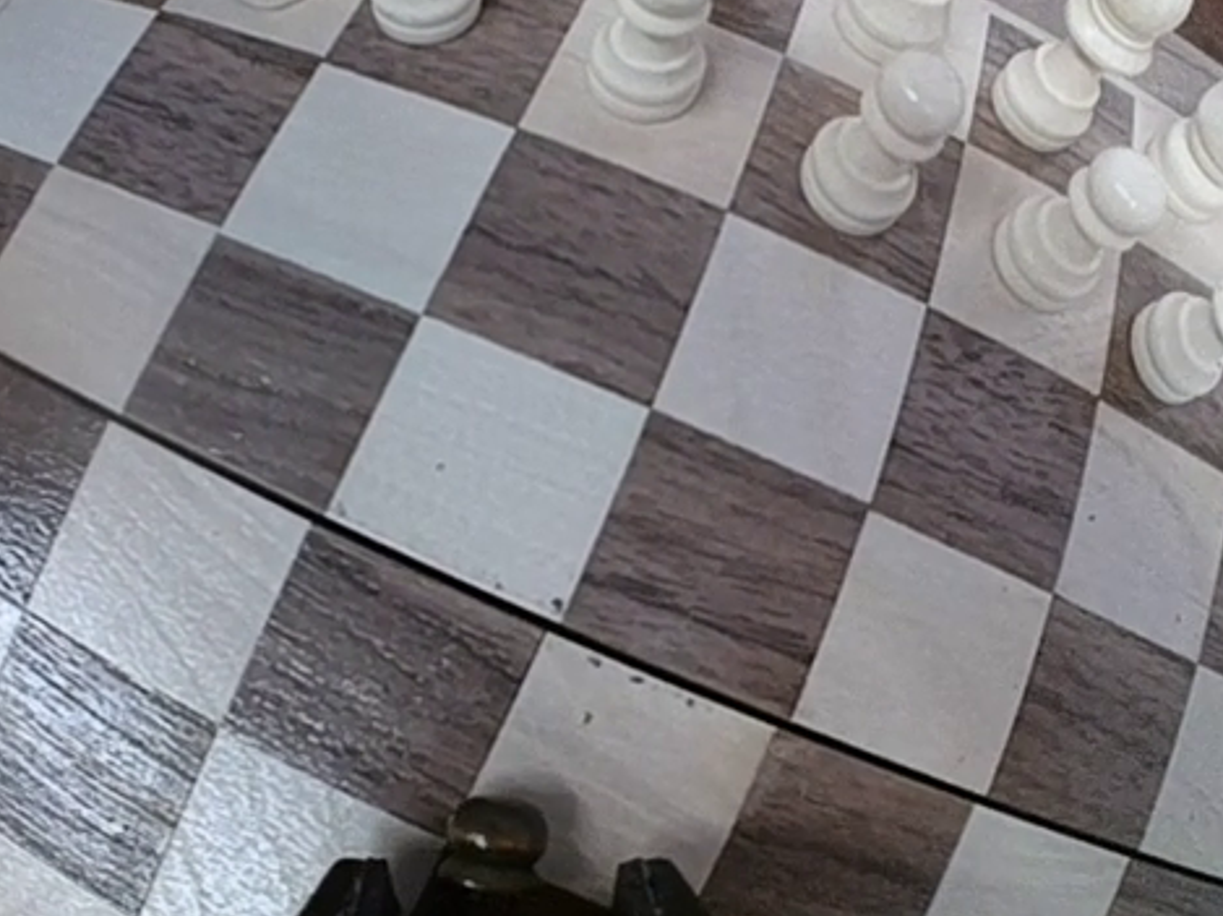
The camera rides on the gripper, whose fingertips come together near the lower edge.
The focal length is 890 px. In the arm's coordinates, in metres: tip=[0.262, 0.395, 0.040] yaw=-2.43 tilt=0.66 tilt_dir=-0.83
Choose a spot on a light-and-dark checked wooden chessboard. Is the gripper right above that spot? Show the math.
Light-and-dark checked wooden chessboard: pixel (303, 431)
Spot straight below the gripper: (501, 905)
Offset right in the image ≈ -0.023 m
Offset up in the image ≈ 0.057 m
Image right, in the arm's axes = (cos(yaw), sin(yaw)) = (cos(-2.43), sin(-2.43)) = (-0.757, -0.653)
Image up, in the arm's axes = (-sin(yaw), cos(yaw)) = (0.653, -0.757)
Move = offset right × image right + offset up × image up = -0.023 × (-0.757, -0.653) + 0.057 × (0.653, -0.757) = (0.055, -0.028) m
Target = tip + move = (0.262, 0.395) + (0.055, -0.028) = (0.317, 0.367) m
Distance to move = √(0.055² + (-0.028)²) = 0.062 m
Lined up (within 0.02 m)? 0.062 ≥ 0.02, so no
